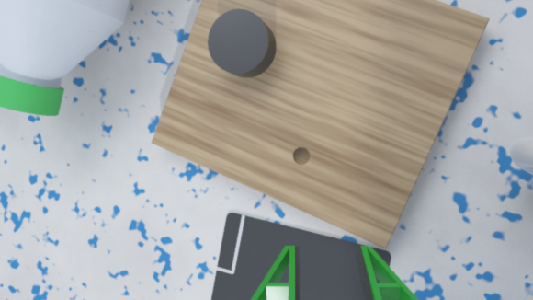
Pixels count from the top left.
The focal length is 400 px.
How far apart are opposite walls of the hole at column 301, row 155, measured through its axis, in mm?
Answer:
8
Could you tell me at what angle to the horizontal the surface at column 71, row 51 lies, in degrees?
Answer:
85
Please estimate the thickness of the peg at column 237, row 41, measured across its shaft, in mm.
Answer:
28
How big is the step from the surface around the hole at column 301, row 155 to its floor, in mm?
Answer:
4
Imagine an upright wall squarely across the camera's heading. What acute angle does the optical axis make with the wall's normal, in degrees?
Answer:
75
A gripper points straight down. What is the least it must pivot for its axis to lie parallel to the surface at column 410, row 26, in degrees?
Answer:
90
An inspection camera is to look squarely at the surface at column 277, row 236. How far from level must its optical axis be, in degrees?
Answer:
90
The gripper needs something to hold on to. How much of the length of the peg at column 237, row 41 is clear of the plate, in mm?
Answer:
14
